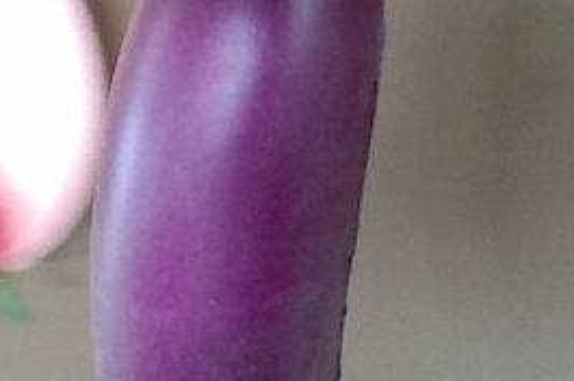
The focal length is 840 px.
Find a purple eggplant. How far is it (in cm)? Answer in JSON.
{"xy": [243, 92], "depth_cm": 9.9}
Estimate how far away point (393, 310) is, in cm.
33.4
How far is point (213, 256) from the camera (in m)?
0.106
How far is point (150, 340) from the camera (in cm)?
11.3
